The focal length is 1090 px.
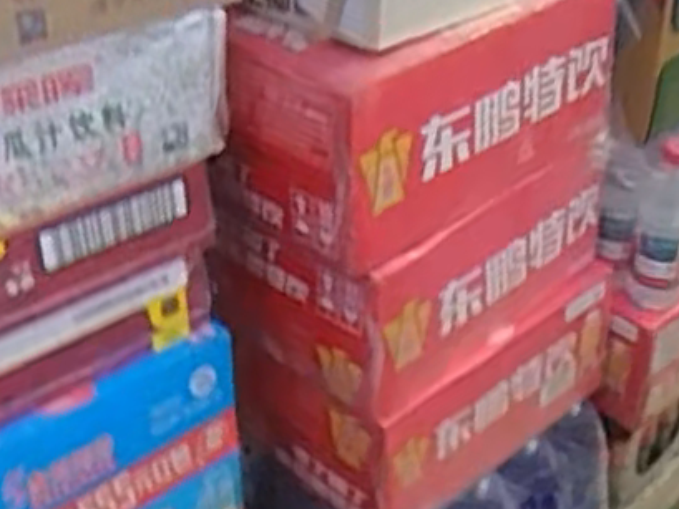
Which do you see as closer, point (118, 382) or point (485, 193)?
point (118, 382)

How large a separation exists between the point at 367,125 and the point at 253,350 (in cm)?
37.8

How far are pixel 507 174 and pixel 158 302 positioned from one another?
0.38 metres

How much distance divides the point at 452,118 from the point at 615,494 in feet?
2.73

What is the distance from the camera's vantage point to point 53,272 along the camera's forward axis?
0.92 meters

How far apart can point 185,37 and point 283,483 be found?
0.71 m

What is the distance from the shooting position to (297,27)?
103.9 cm

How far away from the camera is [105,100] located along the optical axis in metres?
0.91

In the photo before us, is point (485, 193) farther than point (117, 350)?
Yes

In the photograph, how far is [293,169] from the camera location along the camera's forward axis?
101.6 centimetres

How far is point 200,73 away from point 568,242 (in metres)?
0.53

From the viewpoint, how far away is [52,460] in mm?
972

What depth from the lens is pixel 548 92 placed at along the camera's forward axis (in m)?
1.14

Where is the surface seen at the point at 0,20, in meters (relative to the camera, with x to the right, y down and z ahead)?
(-0.249, -0.172, 0.798)

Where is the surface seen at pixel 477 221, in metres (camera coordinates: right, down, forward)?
(0.141, -0.034, 1.126)

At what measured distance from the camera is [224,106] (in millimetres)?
1009

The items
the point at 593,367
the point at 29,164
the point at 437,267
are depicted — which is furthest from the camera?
the point at 593,367

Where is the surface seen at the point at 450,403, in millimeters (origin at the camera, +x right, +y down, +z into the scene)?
(121, 162, 1197)

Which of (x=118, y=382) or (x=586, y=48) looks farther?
(x=586, y=48)

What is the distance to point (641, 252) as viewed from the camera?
1328mm

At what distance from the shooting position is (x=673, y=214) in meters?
1.29

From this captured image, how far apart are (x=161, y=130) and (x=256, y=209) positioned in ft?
0.57

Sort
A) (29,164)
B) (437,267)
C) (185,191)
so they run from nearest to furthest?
(29,164) < (185,191) < (437,267)
